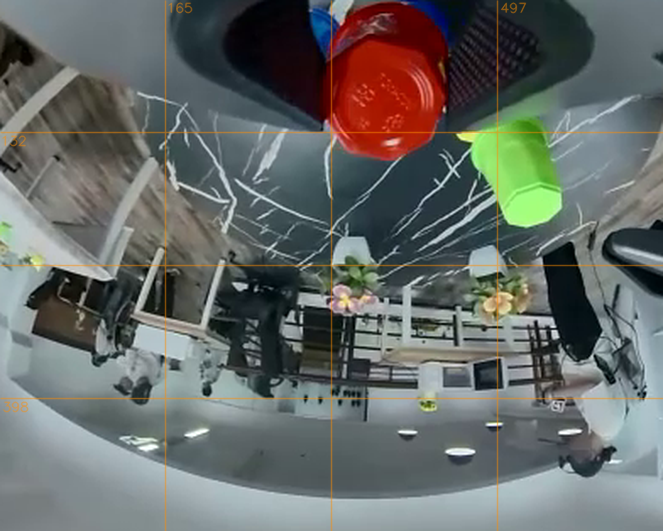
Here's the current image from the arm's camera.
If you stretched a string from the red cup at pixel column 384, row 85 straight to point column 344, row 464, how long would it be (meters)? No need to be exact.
About 4.9 meters.
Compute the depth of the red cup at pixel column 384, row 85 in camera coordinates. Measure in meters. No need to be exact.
About 0.1 meters.
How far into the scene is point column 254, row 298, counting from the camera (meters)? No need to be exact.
About 2.2 meters.
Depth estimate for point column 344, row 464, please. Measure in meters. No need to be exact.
About 3.7 meters.
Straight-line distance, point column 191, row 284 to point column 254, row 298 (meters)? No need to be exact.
About 1.7 meters.
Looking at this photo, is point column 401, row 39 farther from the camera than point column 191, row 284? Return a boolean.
False
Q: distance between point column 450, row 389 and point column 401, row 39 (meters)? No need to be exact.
About 2.2 meters.
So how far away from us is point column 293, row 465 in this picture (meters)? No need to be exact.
About 3.8 meters.
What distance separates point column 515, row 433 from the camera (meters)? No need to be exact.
About 3.4 meters.
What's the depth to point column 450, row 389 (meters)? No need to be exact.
About 1.8 meters.
